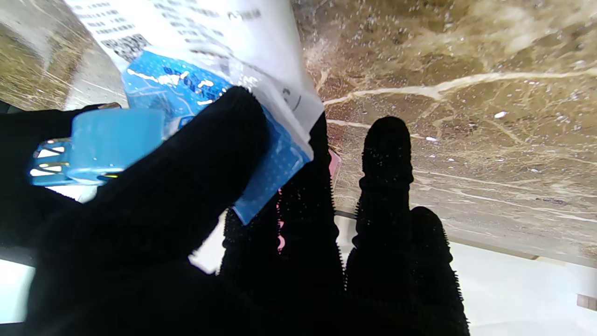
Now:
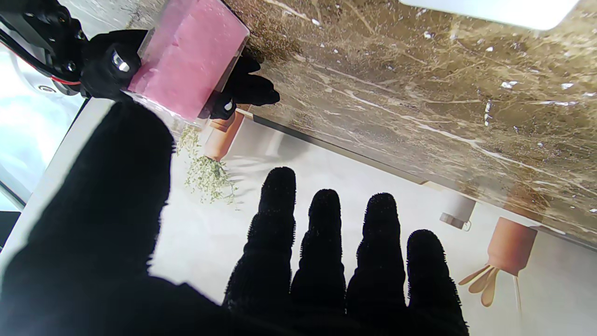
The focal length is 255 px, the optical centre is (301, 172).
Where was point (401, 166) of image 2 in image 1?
[510, 246]
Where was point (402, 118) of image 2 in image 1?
[533, 210]
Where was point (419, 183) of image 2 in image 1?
[529, 258]
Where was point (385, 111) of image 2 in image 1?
[506, 204]
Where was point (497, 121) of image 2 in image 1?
out of view
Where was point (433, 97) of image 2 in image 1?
[595, 192]
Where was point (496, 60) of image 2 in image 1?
out of view
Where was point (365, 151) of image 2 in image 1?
[458, 233]
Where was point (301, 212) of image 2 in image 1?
hidden
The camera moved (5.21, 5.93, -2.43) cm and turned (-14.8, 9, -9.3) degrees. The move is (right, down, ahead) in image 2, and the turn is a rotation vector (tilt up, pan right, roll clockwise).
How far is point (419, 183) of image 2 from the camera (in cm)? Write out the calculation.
In image 1: (529, 258)
Lens distortion: small
Without the rotation = (529, 258) rotated by (14.8, -9, 9.3) degrees = (446, 211)
Disparity in y = 211 - 183 = 28 px
Pixels from centre = 211 - 172 = 39 px
Depth = (focal length × move down - pixels from centre × move ahead) / disparity = (255 × 5.93 - 39 × (-2.43)) / 28 = (1512.15 - (-94.77)) / 28 = 1606.92 / 28 = 57.4 cm
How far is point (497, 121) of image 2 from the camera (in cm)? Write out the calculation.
In image 1: out of view, so can't triangulate
Depth ≈ 20.5 cm
